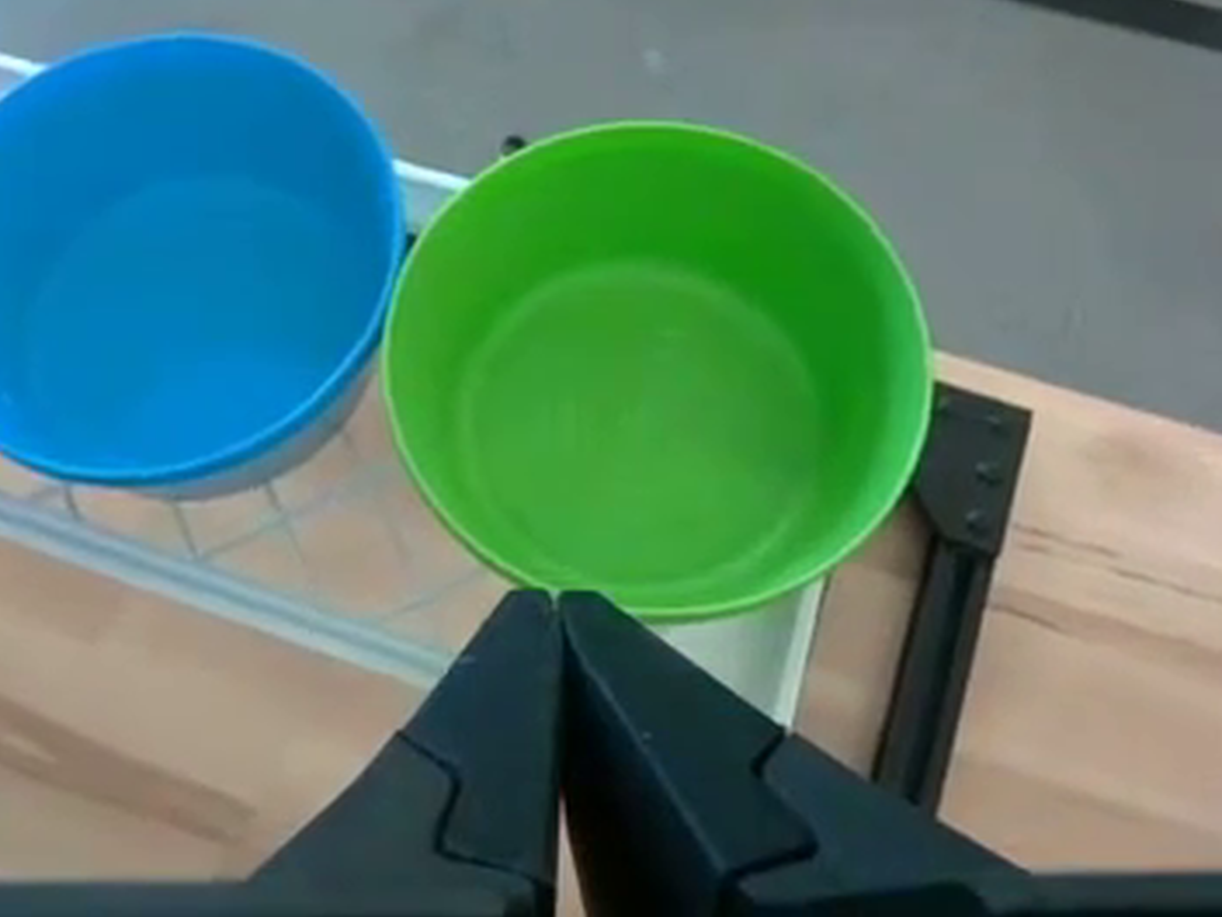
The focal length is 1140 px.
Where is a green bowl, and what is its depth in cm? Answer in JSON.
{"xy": [657, 338], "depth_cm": 28.7}
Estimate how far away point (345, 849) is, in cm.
6.1
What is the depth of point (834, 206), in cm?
26.3
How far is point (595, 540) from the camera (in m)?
0.262
